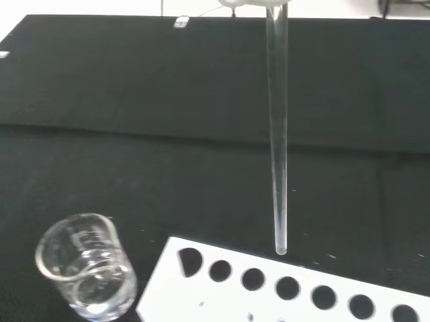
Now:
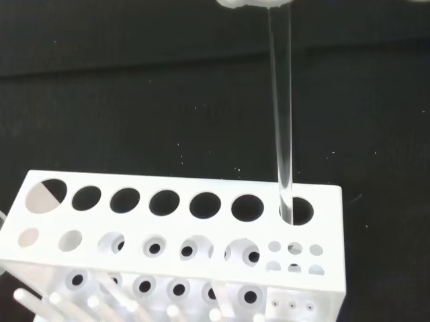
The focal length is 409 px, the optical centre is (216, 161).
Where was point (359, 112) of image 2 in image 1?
out of view
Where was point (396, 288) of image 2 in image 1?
out of view
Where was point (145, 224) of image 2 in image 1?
[272, 305]
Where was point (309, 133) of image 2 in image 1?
[398, 233]
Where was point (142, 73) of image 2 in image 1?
[245, 150]
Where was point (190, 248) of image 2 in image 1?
out of view
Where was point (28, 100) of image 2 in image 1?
[146, 159]
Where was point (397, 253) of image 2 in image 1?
out of view
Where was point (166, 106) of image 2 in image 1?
[266, 185]
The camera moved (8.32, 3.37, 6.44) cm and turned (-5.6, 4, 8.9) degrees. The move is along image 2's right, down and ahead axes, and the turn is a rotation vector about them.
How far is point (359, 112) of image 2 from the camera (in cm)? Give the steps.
In image 1: out of view, so can't triangulate
Depth by eye ≈ 42.4 cm
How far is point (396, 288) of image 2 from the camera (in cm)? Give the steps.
In image 1: out of view, so can't triangulate
Depth by eye ≈ 32.0 cm
